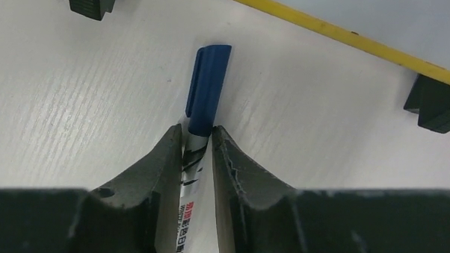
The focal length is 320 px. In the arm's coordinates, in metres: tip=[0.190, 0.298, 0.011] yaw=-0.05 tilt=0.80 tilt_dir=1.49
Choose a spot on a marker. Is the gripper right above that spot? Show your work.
Marker: pixel (214, 54)
Where the gripper would land: (196, 131)
Offset right in the image: about 0.007 m
Offset up in the image: about 0.035 m
Image right, in the arm's axes = (cos(yaw), sin(yaw)) = (cos(-0.05), sin(-0.05)) = (0.999, -0.050)
Image up, in the arm's axes = (-sin(yaw), cos(yaw)) = (0.050, 0.999)
Move = offset right * image right + offset up * image up = 0.007 * (0.999, -0.050) + 0.035 * (0.050, 0.999) = (0.009, 0.035) m
Target = tip + move = (0.190, 0.298) + (0.009, 0.035) = (0.199, 0.333) m
Length of the move = sqrt(0.009^2 + 0.035^2) = 0.036 m
Lined up (within 0.02 m)? 0.036 >= 0.02, so no
